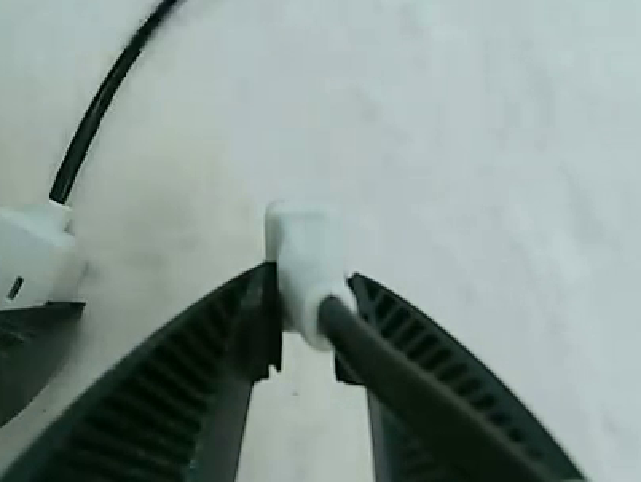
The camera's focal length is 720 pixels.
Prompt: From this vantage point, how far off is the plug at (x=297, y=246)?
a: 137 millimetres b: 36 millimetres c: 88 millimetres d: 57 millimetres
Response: a: 137 millimetres

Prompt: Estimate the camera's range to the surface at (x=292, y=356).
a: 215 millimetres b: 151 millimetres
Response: a: 215 millimetres

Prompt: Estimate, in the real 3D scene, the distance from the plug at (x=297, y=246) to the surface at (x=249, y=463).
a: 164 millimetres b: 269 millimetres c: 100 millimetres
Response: c: 100 millimetres

